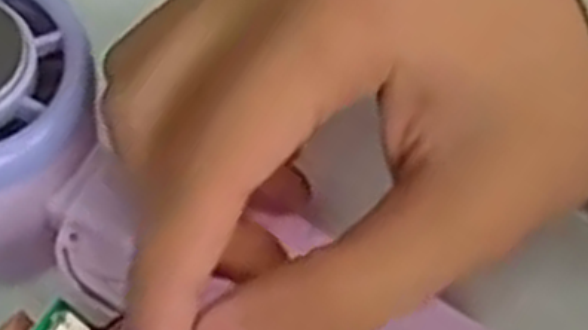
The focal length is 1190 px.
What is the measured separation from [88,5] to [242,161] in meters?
0.115

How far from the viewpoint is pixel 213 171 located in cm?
22.2

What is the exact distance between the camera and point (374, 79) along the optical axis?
0.222m

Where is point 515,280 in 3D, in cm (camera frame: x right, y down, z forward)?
(5.5, 2.9, 29.2)

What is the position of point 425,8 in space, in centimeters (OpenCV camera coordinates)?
(2.5, -2.9, 22.2)

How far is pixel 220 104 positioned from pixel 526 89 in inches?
2.36

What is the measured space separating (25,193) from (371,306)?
0.254 feet

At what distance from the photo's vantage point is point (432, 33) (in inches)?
8.79

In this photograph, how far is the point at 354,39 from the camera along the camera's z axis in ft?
0.716

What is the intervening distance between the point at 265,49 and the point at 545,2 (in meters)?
0.061

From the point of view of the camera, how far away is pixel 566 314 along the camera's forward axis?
292 millimetres

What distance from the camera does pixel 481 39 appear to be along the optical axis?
22.8 centimetres

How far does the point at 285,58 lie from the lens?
218 millimetres

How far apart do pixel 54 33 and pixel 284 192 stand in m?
0.060

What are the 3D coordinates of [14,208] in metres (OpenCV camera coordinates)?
(-0.059, 0.009, 0.252)

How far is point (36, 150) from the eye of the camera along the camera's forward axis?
24.7 cm

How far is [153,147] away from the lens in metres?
0.224
